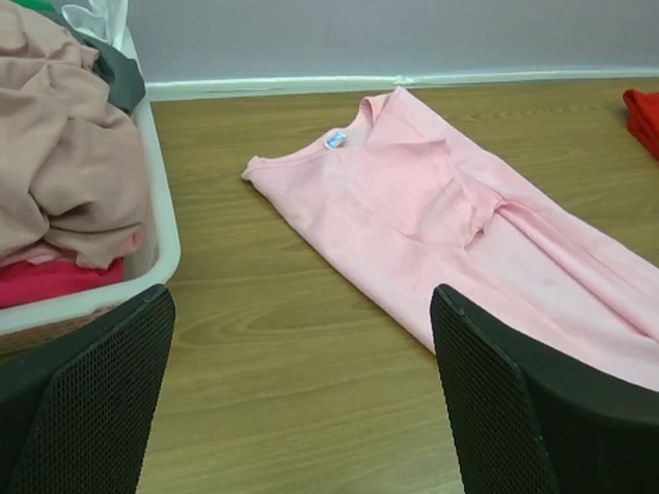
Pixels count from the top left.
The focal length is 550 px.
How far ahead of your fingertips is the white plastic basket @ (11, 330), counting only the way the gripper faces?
Approx. 84 millimeters
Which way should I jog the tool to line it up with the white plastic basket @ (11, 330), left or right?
Left
